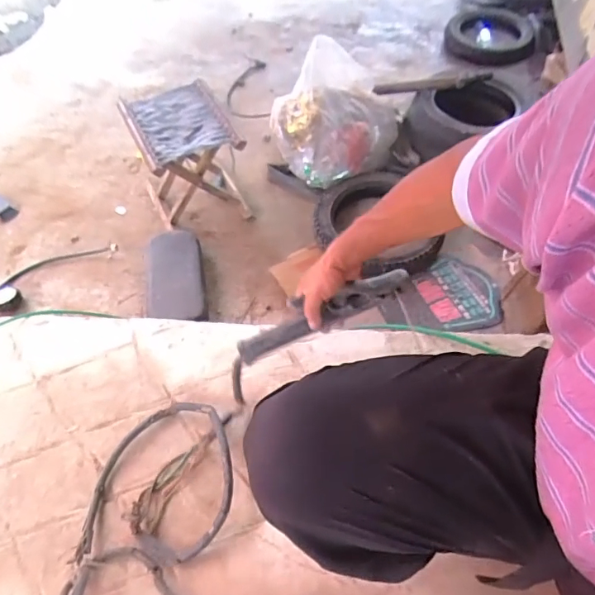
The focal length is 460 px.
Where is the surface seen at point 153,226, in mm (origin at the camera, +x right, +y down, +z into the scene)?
(-430, -213, 1374)

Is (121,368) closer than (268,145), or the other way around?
(121,368)

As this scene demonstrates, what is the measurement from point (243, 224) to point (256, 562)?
0.958 meters

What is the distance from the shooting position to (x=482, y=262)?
1.285 meters

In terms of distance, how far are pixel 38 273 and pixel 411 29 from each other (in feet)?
5.836

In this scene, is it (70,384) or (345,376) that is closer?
(345,376)

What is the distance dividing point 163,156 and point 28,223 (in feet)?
2.018

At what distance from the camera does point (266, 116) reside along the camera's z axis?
61.75 inches

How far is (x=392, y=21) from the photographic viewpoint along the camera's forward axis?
2.001 m

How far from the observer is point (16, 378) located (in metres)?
1.009

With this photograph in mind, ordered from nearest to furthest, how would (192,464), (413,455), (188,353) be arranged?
(413,455), (192,464), (188,353)

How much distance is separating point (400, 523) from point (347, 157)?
1110 millimetres

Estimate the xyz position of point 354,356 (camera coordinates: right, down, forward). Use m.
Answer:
(0.101, 0.105, 0.818)

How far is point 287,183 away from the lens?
1.467m

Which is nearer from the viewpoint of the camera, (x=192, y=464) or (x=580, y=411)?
(x=580, y=411)

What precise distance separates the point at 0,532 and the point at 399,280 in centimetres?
82.0

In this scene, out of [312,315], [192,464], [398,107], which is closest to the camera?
[312,315]

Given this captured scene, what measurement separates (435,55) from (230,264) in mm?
1334

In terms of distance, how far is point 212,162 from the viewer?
4.688 ft

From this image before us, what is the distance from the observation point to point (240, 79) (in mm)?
1791

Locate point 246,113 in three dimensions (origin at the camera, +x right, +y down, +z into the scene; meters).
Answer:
(-0.174, -0.631, 1.581)

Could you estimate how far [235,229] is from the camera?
1405 millimetres

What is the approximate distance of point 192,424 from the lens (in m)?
0.824
